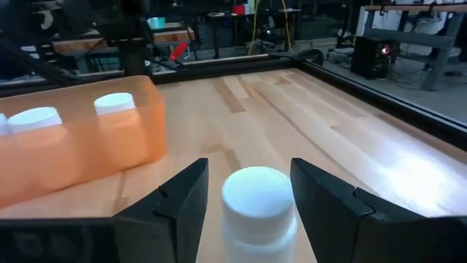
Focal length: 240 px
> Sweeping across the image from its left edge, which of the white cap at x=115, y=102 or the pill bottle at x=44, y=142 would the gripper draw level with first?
The pill bottle.
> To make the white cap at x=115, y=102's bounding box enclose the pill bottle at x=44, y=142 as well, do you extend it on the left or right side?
Left.
